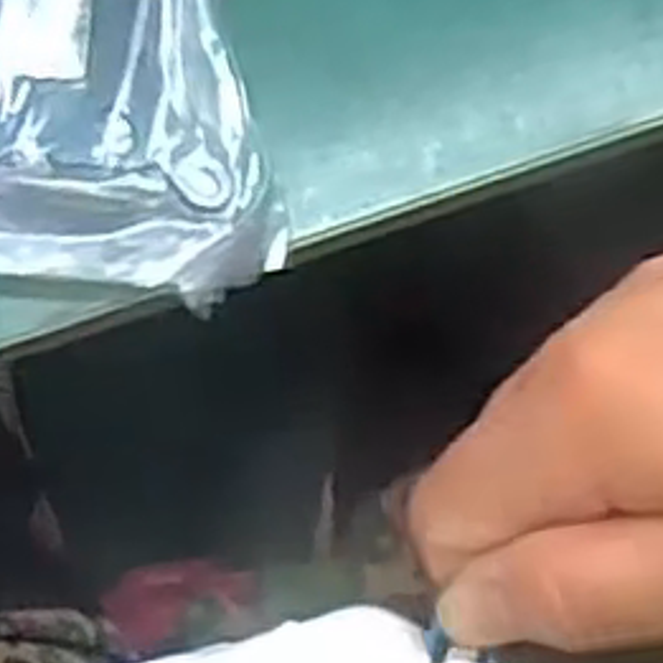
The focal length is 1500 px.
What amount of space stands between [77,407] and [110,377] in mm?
24

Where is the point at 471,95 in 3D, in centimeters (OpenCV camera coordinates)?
(3.1, -5.3, 33.7)

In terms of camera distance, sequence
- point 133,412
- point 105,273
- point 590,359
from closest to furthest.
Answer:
point 590,359 → point 105,273 → point 133,412

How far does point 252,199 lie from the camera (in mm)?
320

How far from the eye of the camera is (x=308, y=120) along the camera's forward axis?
332 millimetres

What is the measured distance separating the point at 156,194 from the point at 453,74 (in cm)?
7.4

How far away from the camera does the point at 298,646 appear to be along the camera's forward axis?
30.3 centimetres

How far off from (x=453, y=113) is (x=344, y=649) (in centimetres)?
12.0

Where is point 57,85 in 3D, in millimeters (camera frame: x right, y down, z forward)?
(-59, -53, 321)

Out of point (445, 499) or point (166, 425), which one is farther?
point (166, 425)

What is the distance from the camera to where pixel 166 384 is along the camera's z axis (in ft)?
2.61

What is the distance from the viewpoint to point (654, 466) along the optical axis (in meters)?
0.26

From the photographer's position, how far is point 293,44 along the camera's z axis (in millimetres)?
335

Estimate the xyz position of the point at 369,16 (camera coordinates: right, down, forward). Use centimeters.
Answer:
(0.8, -7.1, 34.1)

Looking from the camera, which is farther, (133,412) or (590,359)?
(133,412)

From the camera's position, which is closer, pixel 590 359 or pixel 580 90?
pixel 590 359

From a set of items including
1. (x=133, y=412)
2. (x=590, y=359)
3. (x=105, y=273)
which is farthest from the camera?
(x=133, y=412)

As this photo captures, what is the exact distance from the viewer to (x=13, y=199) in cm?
32.1

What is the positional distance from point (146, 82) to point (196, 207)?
0.03 m

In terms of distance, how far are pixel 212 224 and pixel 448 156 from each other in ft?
0.18

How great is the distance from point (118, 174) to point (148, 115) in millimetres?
15

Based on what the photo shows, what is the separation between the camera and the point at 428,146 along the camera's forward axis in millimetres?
333

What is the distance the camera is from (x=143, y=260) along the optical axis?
1.033ft
